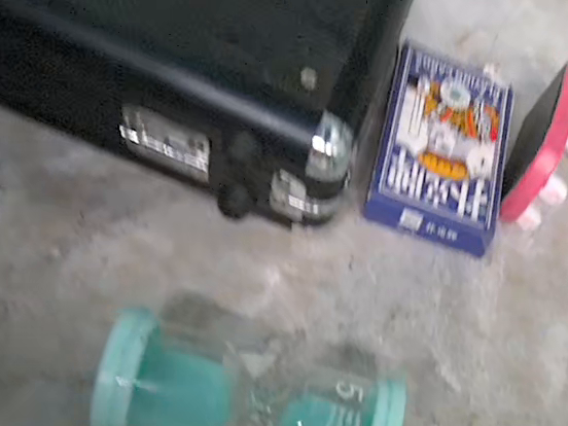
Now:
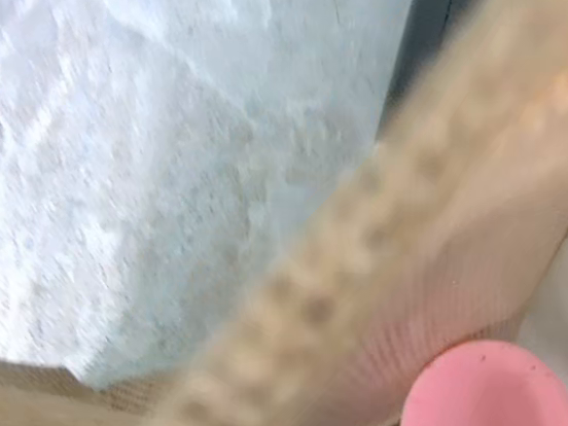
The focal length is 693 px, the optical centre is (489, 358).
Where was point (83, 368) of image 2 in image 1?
out of view
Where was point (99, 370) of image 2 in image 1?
out of view
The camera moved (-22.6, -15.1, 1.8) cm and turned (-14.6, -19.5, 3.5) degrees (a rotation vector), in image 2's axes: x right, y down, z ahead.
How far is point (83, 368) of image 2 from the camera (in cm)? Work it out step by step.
Match in image 1: out of view, so can't triangulate
Depth by eye ≈ 26.2 cm
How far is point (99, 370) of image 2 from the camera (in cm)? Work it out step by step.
Match in image 1: out of view, so can't triangulate
Depth by eye ≈ 26.2 cm
